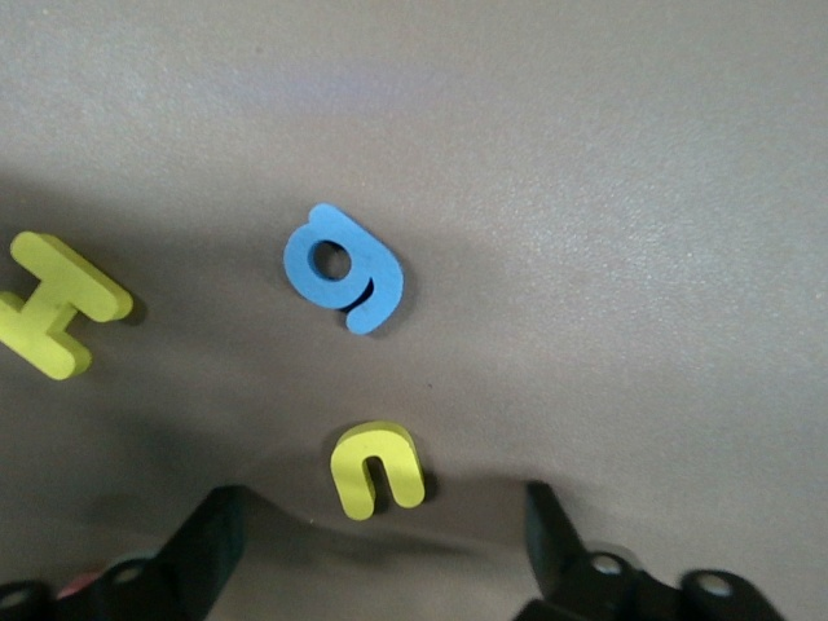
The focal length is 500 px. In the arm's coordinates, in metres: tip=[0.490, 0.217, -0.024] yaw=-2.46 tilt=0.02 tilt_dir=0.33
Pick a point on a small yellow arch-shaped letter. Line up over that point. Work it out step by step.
Small yellow arch-shaped letter: pixel (383, 440)
Where the gripper would land: (383, 494)
Error right in the picture ≈ 0.002 m
Error up in the picture ≈ 0.028 m
Picture right, in the arm's axes = (cos(yaw), sin(yaw)) = (cos(-2.46), sin(-2.46)) = (-0.777, -0.630)
Picture up, in the arm's axes = (-sin(yaw), cos(yaw)) = (0.630, -0.777)
Move = error right * picture right + error up * picture up = 0.002 * (-0.777, -0.630) + 0.028 * (0.630, -0.777) = (0.016, -0.023) m
New position = tip + move = (0.490, 0.217) + (0.016, -0.023) = (0.506, 0.194) m
Length of the move = sqrt(0.016^2 + (-0.023)^2) = 0.028 m
Already lined up (within 0.02 m)? 0.028 >= 0.02, so no
